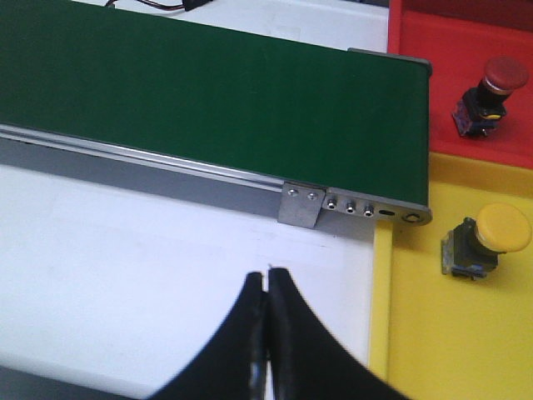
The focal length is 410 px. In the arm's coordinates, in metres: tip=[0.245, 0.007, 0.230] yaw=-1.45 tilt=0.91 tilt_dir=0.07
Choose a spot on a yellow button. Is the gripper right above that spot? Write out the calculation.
Yellow button: pixel (504, 228)
Going straight down, the gripper lands at: (258, 390)
Offset right in the image ≈ 0.175 m
Offset up in the image ≈ 0.095 m
Image right, in the arm's axes = (cos(yaw), sin(yaw)) = (cos(-1.45), sin(-1.45)) = (0.121, -0.993)
Image up, in the arm's axes = (-sin(yaw), cos(yaw)) = (0.993, 0.121)
Move = offset right * image right + offset up * image up = 0.175 * (0.121, -0.993) + 0.095 * (0.993, 0.121) = (0.116, -0.162) m
New position = tip + move = (0.245, 0.007) + (0.116, -0.162) = (0.361, -0.155) m
Distance to move = sqrt(0.116^2 + (-0.162)^2) = 0.199 m
Lined up (within 0.02 m)? 0.199 >= 0.02, so no
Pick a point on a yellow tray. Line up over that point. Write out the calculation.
Yellow tray: pixel (454, 341)
Going straight down, the gripper lands at: (258, 390)
Offset right in the image ≈ 0.155 m
Offset up in the image ≈ 0.034 m
Image right, in the arm's axes = (cos(yaw), sin(yaw)) = (cos(-1.45), sin(-1.45)) = (0.121, -0.993)
Image up, in the arm's axes = (-sin(yaw), cos(yaw)) = (0.993, 0.121)
Move = offset right * image right + offset up * image up = 0.155 * (0.121, -0.993) + 0.034 * (0.993, 0.121) = (0.053, -0.150) m
New position = tip + move = (0.245, 0.007) + (0.053, -0.150) = (0.298, -0.143) m
Distance to move = sqrt(0.053^2 + (-0.150)^2) = 0.159 m
Lined up already (within 0.02 m)? 0.159 >= 0.02, so no
